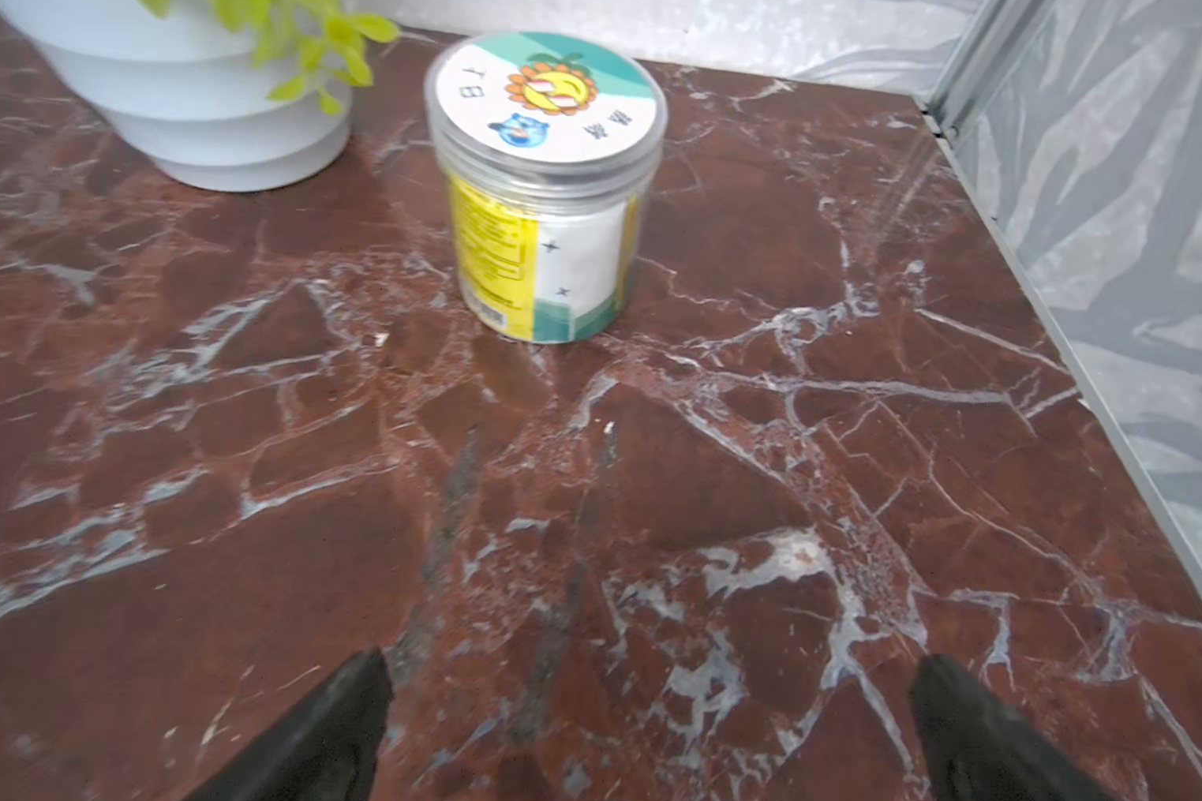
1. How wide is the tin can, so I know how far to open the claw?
0.069 metres
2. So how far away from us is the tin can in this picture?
0.180 metres
